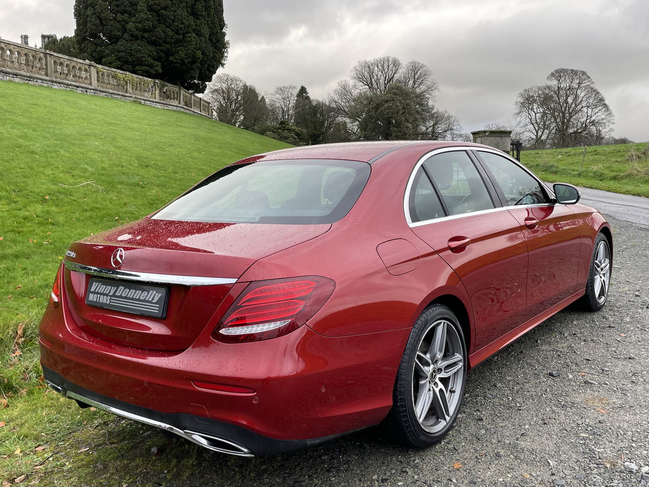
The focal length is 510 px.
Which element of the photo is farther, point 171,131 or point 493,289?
point 171,131

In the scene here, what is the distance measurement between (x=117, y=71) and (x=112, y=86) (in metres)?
1.00

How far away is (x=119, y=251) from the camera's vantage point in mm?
2238

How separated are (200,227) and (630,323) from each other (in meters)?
4.05

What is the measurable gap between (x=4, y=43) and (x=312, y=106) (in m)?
38.9

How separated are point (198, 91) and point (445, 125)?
95.0 feet

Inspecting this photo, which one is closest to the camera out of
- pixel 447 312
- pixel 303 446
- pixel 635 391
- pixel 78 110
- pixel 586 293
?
pixel 303 446

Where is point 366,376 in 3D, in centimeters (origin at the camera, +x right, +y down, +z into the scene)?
(18, 58, 221)

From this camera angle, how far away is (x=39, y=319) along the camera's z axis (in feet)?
16.0

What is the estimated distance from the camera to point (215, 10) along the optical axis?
38688mm

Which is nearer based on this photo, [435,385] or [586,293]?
[435,385]

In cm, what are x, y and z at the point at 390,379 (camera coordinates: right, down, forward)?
(30, 63, 233)

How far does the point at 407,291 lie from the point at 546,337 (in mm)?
2520

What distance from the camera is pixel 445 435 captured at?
2.75m

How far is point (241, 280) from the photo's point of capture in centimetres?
196

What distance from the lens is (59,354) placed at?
7.80 ft

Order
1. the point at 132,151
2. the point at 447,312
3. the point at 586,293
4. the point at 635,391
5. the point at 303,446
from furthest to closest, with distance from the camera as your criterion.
1. the point at 132,151
2. the point at 586,293
3. the point at 635,391
4. the point at 447,312
5. the point at 303,446

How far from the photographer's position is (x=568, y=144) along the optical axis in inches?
1657

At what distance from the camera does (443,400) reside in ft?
9.08

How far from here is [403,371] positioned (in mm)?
2389

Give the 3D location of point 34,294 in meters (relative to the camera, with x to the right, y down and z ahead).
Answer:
(-3.24, 0.57, 5.66)

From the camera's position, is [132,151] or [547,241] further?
[132,151]

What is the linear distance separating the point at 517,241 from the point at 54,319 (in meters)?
2.76
